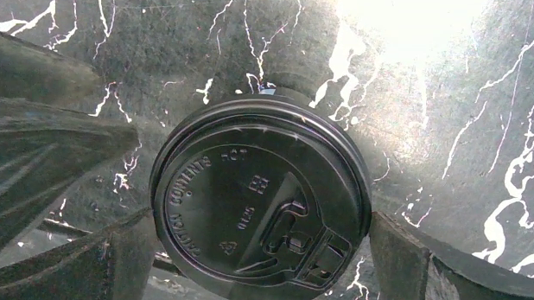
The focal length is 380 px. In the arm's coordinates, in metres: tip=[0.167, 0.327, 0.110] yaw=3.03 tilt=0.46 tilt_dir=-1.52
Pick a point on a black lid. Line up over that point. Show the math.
Black lid: at (261, 194)
Where the gripper would land: (261, 216)
Offset right in the picture ≈ 0.002 m
Offset up in the picture ≈ 0.013 m
Picture right, in the arm's axes = (cos(yaw), sin(yaw)) = (cos(3.03), sin(3.03)) = (-0.994, 0.111)
Picture up, in the arm's axes = (-sin(yaw), cos(yaw)) = (-0.111, -0.994)
Move = offset right × picture right + offset up × picture up = 0.002 × (-0.994, 0.111) + 0.013 × (-0.111, -0.994) = (-0.003, -0.013) m
Goal = tip + move = (0.167, 0.327) + (-0.003, -0.013) = (0.164, 0.314) m
Distance to move = √((-0.003)² + (-0.013)²) = 0.013 m
Lined up before moving (within 0.02 m)? 0.013 < 0.02, so yes
